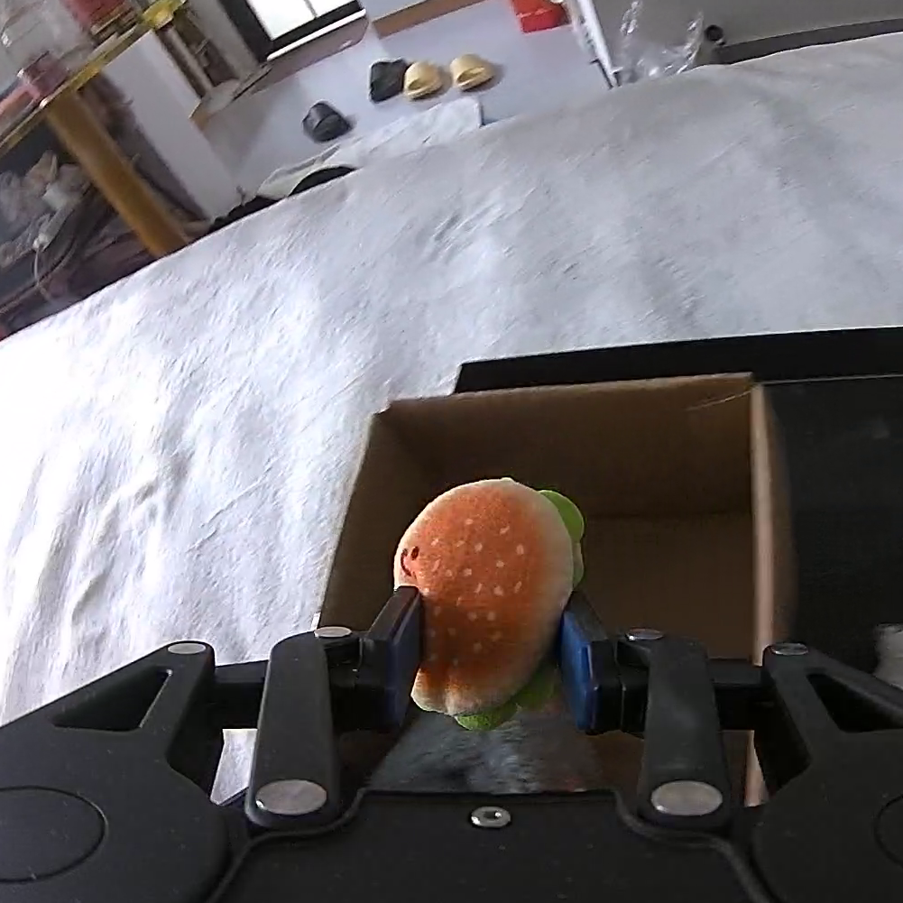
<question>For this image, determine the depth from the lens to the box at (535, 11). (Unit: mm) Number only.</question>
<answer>1647</answer>
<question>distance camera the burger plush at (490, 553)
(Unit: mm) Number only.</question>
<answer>133</answer>
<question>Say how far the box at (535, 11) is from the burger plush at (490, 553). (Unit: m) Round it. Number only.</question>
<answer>1.98</answer>
